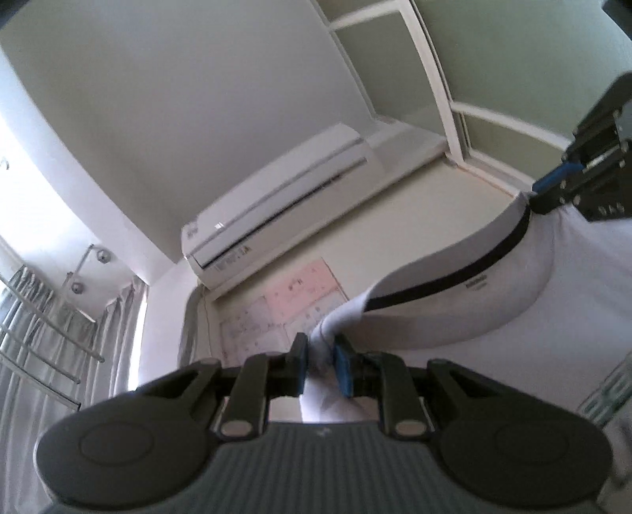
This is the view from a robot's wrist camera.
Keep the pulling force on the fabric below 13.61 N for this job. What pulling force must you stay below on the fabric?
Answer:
Below 13.61 N
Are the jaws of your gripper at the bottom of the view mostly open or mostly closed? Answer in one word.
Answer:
Closed
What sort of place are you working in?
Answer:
An indoor room with pale walls
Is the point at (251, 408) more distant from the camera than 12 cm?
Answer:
no
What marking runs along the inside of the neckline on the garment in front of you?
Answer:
A dark band runs along the inside of the neckline.
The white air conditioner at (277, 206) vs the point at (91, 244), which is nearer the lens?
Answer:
The white air conditioner at (277, 206) is nearer.
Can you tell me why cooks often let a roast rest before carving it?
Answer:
Resting helps the meat hold on to more of its juices when it is cut.
